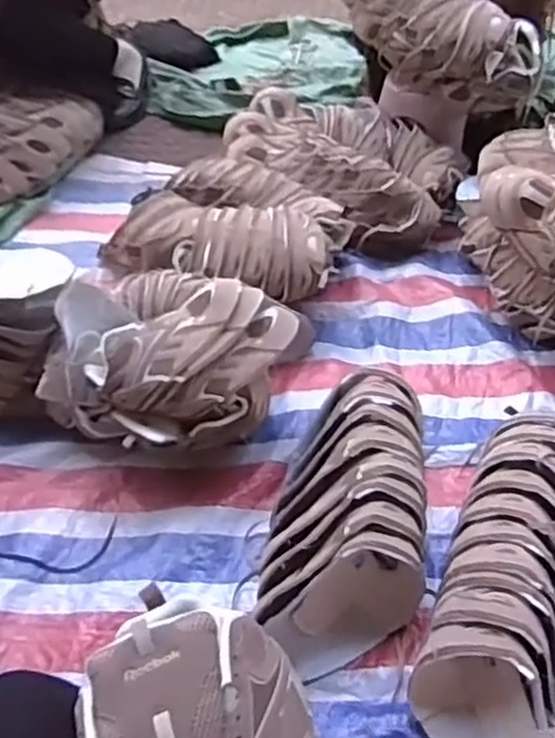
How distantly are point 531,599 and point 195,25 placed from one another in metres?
2.342

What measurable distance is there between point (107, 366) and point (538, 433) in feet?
2.086

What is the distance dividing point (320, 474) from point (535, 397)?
0.489 metres

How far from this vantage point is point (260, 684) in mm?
498

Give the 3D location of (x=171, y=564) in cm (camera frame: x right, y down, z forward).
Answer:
(-14.7, 29.7, 109.1)

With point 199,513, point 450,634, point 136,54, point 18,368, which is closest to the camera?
point 450,634

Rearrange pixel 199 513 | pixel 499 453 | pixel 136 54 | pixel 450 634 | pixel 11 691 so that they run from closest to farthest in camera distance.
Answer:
1. pixel 11 691
2. pixel 450 634
3. pixel 499 453
4. pixel 199 513
5. pixel 136 54

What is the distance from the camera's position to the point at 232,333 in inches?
41.82

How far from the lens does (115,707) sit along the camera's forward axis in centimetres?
48.1

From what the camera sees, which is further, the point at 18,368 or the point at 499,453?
the point at 18,368

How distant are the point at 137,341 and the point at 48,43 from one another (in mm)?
1160

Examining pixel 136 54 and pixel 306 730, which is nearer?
pixel 306 730

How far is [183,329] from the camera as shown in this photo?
1.050m

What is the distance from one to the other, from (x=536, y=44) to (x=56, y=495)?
1.296m

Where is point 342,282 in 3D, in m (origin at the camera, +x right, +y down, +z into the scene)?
(0.150, -0.181, 1.495)

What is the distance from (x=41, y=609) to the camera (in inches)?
42.06

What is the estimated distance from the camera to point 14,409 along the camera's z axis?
51.25 inches

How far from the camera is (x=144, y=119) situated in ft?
6.573

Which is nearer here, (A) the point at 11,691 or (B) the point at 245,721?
(B) the point at 245,721

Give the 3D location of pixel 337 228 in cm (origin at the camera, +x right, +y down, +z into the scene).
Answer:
(13.0, -27.7, 140.0)

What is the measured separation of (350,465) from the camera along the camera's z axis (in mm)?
999

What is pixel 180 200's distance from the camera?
1396mm

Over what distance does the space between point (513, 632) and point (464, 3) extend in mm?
1213
